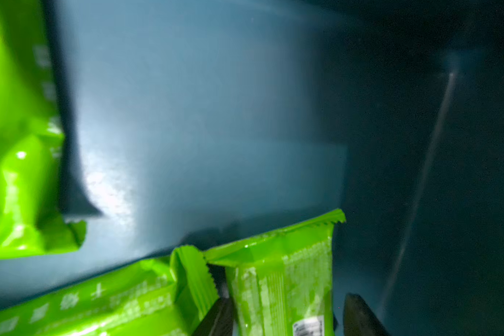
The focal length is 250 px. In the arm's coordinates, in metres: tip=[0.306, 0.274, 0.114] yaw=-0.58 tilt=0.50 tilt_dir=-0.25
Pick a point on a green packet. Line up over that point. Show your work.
Green packet: at (276, 320)
Where the gripper would land: (283, 306)
Gap right in the image ~ -0.003 m
Gap up in the image ~ -0.004 m
Image right, in the arm's axes = (cos(yaw), sin(yaw)) = (cos(-0.58), sin(-0.58)) = (0.836, -0.548)
Image up, in the arm's axes = (-sin(yaw), cos(yaw)) = (0.548, 0.836)
Move = gap right * image right + gap up * image up = -0.003 * (0.836, -0.548) + (-0.004) * (0.548, 0.836) = (-0.005, -0.002) m
Goal = tip + move = (0.306, 0.274) + (-0.005, -0.002) = (0.301, 0.272) m
Distance to move = sqrt((-0.005)**2 + (-0.002)**2) = 0.005 m
Lined up before the move (within 0.02 m)? 0.005 < 0.02, so yes
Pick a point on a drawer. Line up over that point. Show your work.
Drawer: at (203, 108)
Where the gripper would land: (283, 306)
Gap right in the image ~ -0.021 m
Gap up in the image ~ 0.071 m
Image right, in the arm's axes = (cos(yaw), sin(yaw)) = (cos(-0.58), sin(-0.58)) = (0.836, -0.548)
Image up, in the arm's axes = (-sin(yaw), cos(yaw)) = (0.548, 0.836)
Move = gap right * image right + gap up * image up = -0.021 * (0.836, -0.548) + 0.071 * (0.548, 0.836) = (0.021, 0.071) m
Goal = tip + move = (0.306, 0.274) + (0.021, 0.071) = (0.327, 0.345) m
Distance to move = sqrt(0.021**2 + 0.071**2) = 0.074 m
Lined up before the move (within 0.02 m)? 0.074 >= 0.02, so no
